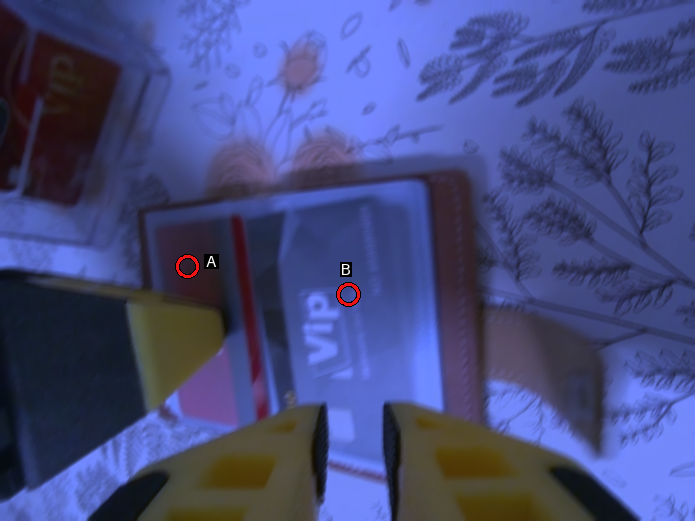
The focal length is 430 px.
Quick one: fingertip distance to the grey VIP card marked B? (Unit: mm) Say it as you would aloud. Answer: Forty-eight millimetres.
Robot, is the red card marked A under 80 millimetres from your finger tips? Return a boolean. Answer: False
